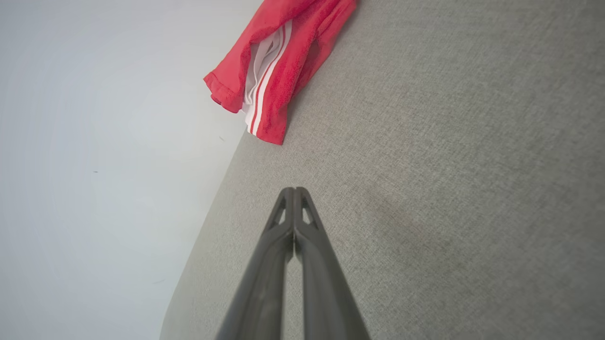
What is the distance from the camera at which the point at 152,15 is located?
0.421 metres

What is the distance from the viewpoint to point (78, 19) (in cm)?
39.8

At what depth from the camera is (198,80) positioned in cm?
49.4

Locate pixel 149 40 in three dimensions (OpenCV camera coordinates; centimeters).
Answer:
(-29.8, -25.3, 44.2)

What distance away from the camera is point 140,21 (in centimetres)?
42.2

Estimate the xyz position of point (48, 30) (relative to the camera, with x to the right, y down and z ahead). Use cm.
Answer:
(-47.0, -25.8, 39.6)

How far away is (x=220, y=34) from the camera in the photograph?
46.1 centimetres

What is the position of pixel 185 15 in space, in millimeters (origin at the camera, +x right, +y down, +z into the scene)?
(-221, -293, 432)

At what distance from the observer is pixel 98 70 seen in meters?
0.452

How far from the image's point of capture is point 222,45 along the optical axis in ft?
1.549

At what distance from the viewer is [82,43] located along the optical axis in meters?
0.422

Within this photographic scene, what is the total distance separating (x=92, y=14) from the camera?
1.311 ft
